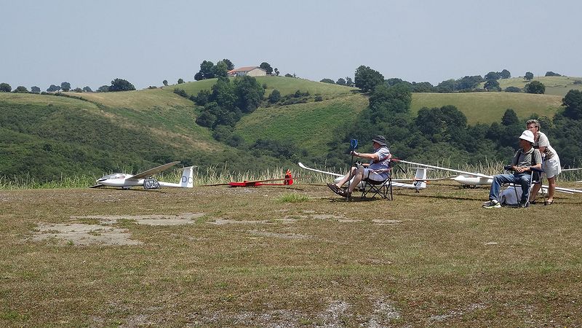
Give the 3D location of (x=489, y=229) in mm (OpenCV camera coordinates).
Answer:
(2560, 850, 10148)

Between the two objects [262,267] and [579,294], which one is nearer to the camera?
[579,294]

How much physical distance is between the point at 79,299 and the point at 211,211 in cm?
688

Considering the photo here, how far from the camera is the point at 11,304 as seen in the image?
20.9ft

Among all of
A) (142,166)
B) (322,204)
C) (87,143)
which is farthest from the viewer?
(87,143)

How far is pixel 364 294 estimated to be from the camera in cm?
644

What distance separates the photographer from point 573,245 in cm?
871

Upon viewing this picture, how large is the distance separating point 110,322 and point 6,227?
578 centimetres

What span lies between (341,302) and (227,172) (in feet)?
83.8

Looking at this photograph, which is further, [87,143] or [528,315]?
[87,143]

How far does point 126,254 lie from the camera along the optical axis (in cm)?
871

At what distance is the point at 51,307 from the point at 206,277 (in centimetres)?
155

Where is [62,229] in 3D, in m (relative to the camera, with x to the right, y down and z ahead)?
(-3.16, 0.91, 10.86)

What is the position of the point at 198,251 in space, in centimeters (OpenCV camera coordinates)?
(-104, 99, 887)

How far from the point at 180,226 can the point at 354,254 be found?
3.46 metres

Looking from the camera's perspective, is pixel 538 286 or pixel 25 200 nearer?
pixel 538 286

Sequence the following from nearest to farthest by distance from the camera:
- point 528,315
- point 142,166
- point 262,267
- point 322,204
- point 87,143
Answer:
point 528,315
point 262,267
point 322,204
point 142,166
point 87,143

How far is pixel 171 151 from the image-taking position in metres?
74.9

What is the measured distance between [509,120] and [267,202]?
58.0 metres

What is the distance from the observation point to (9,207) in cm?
1384

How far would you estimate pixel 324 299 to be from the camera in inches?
247

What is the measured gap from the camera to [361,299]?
6262mm

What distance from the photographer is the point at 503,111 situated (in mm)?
73562
